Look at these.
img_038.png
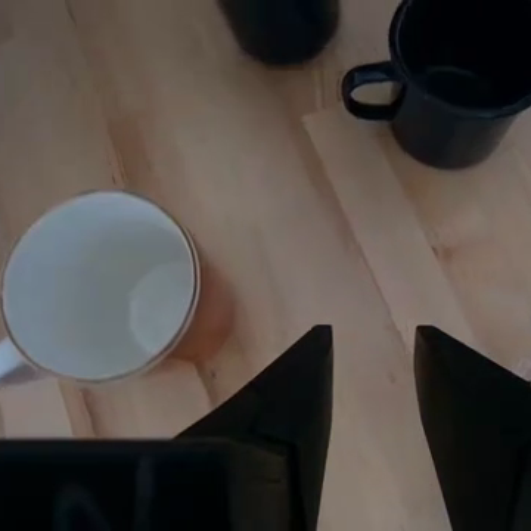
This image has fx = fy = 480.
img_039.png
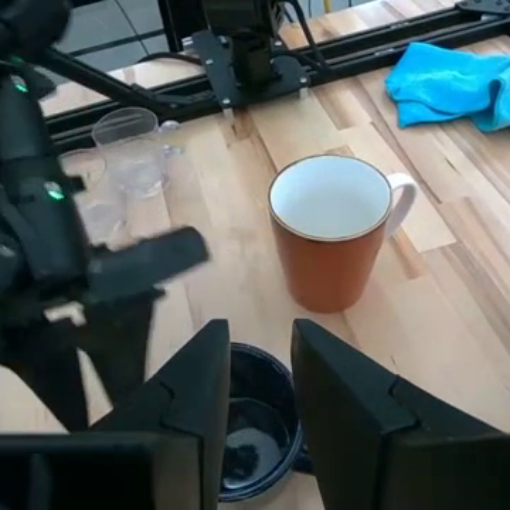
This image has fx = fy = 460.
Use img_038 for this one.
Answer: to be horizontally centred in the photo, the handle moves left.
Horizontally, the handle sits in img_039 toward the right.
